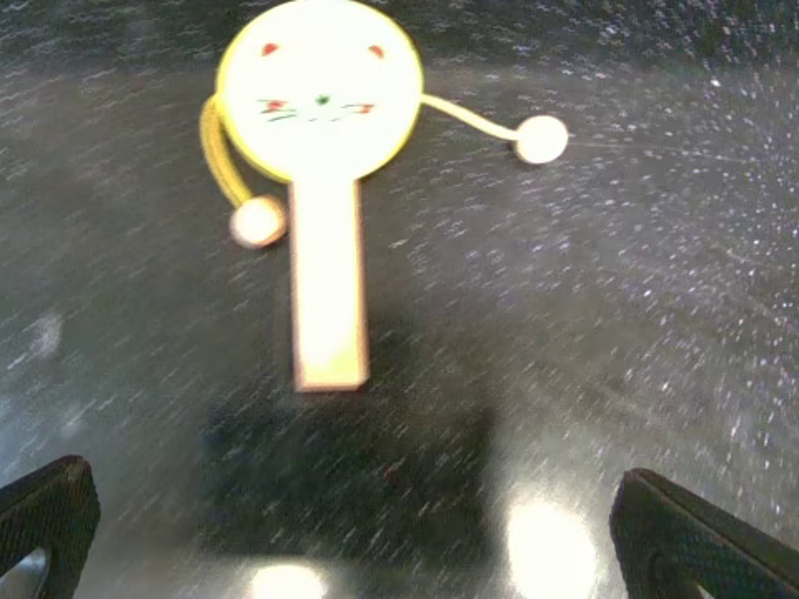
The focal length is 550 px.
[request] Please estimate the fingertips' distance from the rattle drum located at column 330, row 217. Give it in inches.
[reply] 2.5
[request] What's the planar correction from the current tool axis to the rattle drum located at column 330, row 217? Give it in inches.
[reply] left by 0.3, up by 1.2
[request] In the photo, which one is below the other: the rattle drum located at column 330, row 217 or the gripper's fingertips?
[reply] the gripper's fingertips
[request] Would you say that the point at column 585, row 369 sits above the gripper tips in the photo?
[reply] yes
